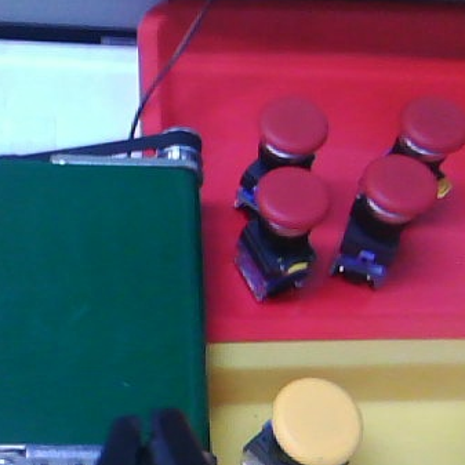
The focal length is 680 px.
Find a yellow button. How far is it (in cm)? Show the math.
Pixel: (316, 418)
Edge pixels: (272, 423), (362, 423)
Size in the image = 362 - 272 = 90 px
True size ≈ 3.7 cm
Distance from the camera = focal length · true size / size in the image = 680 · 3.7 / 90 = 28.0 cm
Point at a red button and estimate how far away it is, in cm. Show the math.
Pixel: (291, 122)
Edge pixels: (260, 126), (327, 126)
Size in the image = 327 - 260 = 67 px
True size ≈ 3.6 cm
Distance from the camera = focal length · true size / size in the image = 680 · 3.6 / 67 = 36.5 cm
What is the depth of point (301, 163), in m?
0.367
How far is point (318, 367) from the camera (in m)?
0.346
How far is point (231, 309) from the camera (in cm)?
39.2
